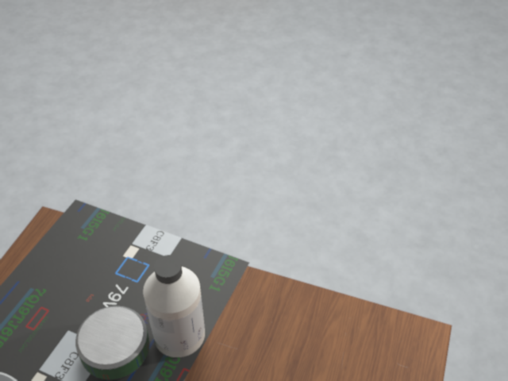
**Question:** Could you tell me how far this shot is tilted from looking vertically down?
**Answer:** 43°

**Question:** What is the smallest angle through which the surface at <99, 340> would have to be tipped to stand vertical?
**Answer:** 90°

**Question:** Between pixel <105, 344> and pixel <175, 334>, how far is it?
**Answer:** 9 centimetres

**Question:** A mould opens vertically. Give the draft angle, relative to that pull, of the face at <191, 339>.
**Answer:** 0°

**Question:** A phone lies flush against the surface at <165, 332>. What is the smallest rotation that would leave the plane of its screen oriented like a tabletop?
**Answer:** 90°

